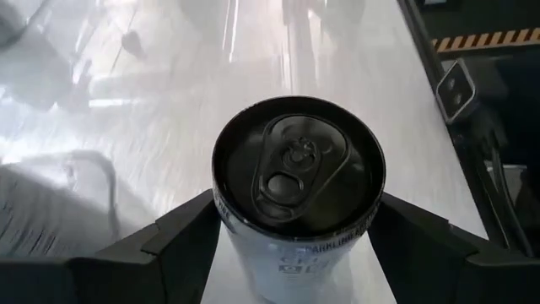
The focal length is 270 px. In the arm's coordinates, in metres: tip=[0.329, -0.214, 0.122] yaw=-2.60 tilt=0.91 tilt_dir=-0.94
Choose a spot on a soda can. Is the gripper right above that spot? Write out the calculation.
Soda can: at (297, 181)
Where the gripper would land: (297, 201)
Error right in the image ≈ 0.001 m
Error up in the image ≈ -0.005 m, ignoring height (the point only appears above the landing spot because of the viewpoint)
Image right, in the arm's axes = (cos(yaw), sin(yaw)) = (cos(-2.60), sin(-2.60)) = (-0.857, -0.516)
Image up, in the arm's axes = (-sin(yaw), cos(yaw)) = (0.516, -0.857)
Move = error right × image right + error up × image up = 0.001 × (-0.857, -0.516) + (-0.005) × (0.516, -0.857) = (-0.003, 0.004) m
New position = tip + move = (0.329, -0.214) + (-0.003, 0.004) = (0.326, -0.210) m
Length of the move = √((-0.003)² + 0.004²) = 0.005 m
Lined up (within 0.02 m)? 0.005 < 0.02, so yes
